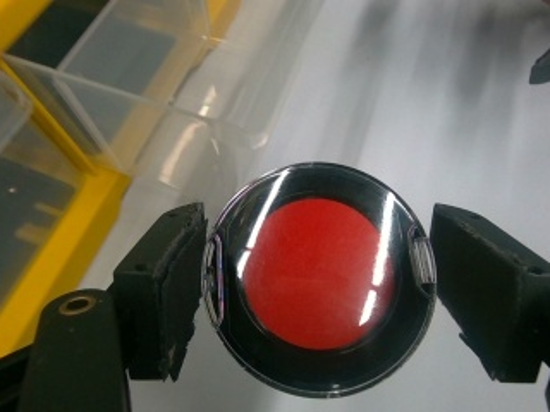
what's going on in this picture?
a round, shiny black item with a red middle is between two black gripper fingers over a pale surface, with clear plastic and yellow-edged containers off to the left.
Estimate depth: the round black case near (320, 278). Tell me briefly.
Depth: 8.3 cm.
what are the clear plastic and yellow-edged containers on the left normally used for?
holding or sorting items
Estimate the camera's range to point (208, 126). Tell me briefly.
12.9 cm, roughly.
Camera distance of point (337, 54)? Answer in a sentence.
Its depth is about 28.8 cm.
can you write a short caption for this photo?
a gripper's dark jaws sit either side of a round black case with a red centre.
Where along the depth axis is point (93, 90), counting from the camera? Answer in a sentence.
That's 13.1 cm.
